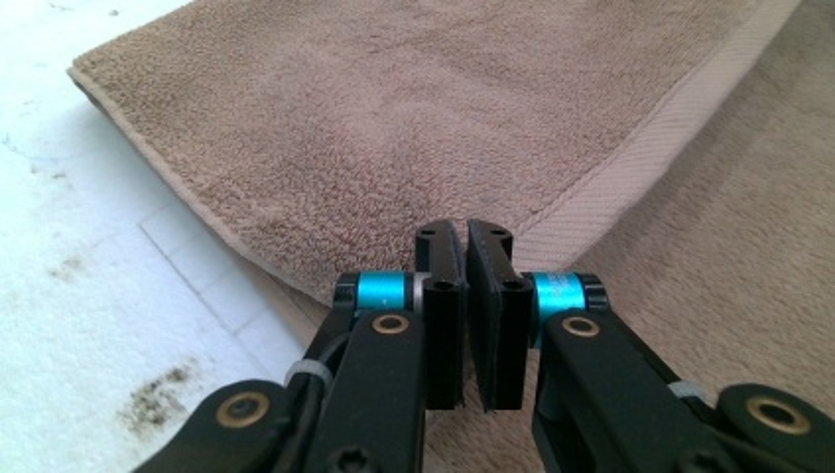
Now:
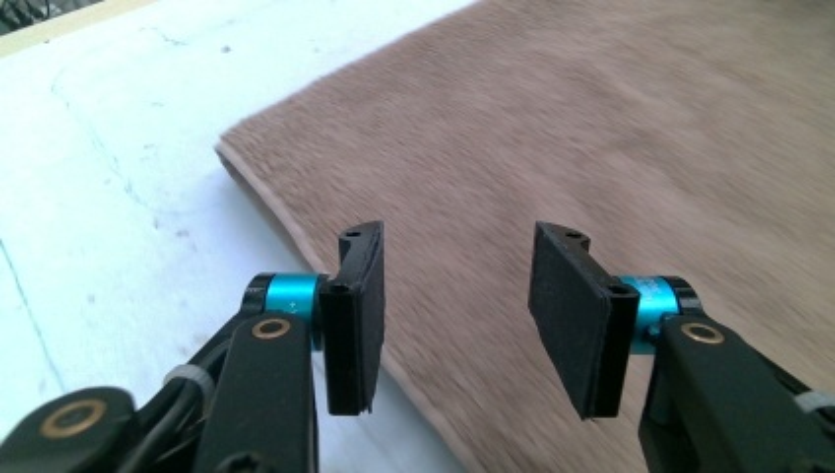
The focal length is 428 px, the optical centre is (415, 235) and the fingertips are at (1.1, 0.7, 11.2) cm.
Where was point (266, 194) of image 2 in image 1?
[139, 140]
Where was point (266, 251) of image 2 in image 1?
[142, 187]
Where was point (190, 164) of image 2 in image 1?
[70, 117]
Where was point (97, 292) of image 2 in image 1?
out of view
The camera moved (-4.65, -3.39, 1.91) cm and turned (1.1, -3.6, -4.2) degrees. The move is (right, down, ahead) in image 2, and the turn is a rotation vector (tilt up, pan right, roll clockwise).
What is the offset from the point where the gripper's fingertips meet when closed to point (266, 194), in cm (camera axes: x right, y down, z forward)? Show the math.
Same point in image 1: (139, 140)
Lens distortion: small
Corrected for the turn = (139, 140) rotated by (-1.1, 3.6, 4.2) degrees = (184, 134)
Shift in x = 184 - 266 = -82 px
Pixels from centre = 184 - 415 = -231 px
Depth = (focal length · move right - pixels from centre · move ahead) / shift = (428 · (-4.65) - (-231) · 1.91) / (-82) = (-1990.2 - (-441.21)) / (-82) = -1548.99 / (-82) = 18.9 cm
Right of the camera = (x - centre x) · depth / focal length = (266 - 415) · 18.9 / 428 = -6.6 cm
Down from the camera = (y - centre y) · depth / focal length = (194 - 235) · 18.9 / 428 = -1.8 cm
From the fingertips = (right, down, depth) - fingertips = (-6.6, -1.8, 18.9) - (1.1, 0.7, 11.2) = (-7.7, -2.5, 7.7) cm
Is that point where the fingertips would close? no
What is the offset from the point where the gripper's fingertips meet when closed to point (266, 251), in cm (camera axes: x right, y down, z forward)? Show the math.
Same point in image 1: (142, 187)
Lens distortion: small
Corrected for the turn = (142, 187) rotated by (-1.1, 3.6, 4.2) degrees = (183, 179)
Shift in x = 183 - 266 = -83 px
Pixels from centre = 183 - 415 = -232 px
Depth = (focal length · move right - pixels from centre · move ahead) / shift = (428 · (-4.65) - (-232) · 1.91) / (-83) = (-1990.2 - (-443.12)) / (-83) = -1547.08 / (-83) = 18.6 cm
Right of the camera = (x - centre x) · depth / focal length = (266 - 415) · 18.6 / 428 = -6.5 cm
Down from the camera = (y - centre y) · depth / focal length = (251 - 235) · 18.6 / 428 = 0.7 cm
From the fingertips = (right, down, depth) - fingertips = (-6.5, 0.7, 18.6) - (1.1, 0.7, 11.2) = (-7.6, 0.0, 7.4) cm
Is that point where the fingertips would close? no
